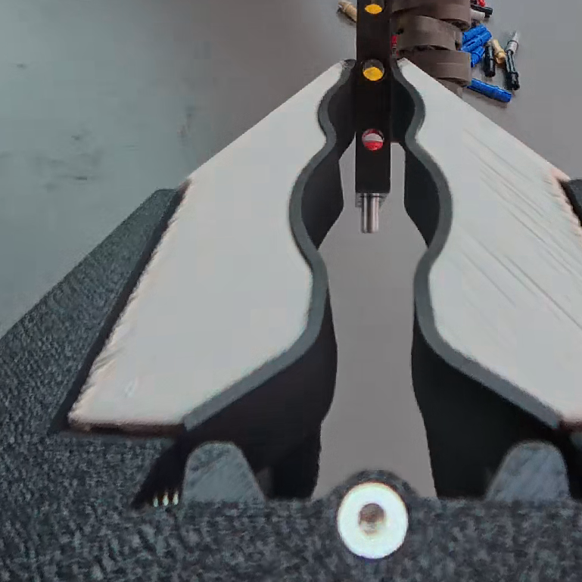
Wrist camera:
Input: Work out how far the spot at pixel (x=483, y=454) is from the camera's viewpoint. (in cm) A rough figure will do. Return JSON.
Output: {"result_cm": 8}
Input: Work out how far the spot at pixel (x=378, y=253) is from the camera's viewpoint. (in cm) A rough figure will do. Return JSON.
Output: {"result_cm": 22}
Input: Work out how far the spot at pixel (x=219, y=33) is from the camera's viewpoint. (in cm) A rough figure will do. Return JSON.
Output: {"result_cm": 25}
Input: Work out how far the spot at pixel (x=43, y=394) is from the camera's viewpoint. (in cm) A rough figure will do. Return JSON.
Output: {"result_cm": 8}
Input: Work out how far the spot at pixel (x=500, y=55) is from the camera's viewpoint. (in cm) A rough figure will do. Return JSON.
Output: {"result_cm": 26}
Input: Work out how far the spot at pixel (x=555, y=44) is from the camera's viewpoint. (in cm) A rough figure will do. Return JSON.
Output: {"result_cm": 28}
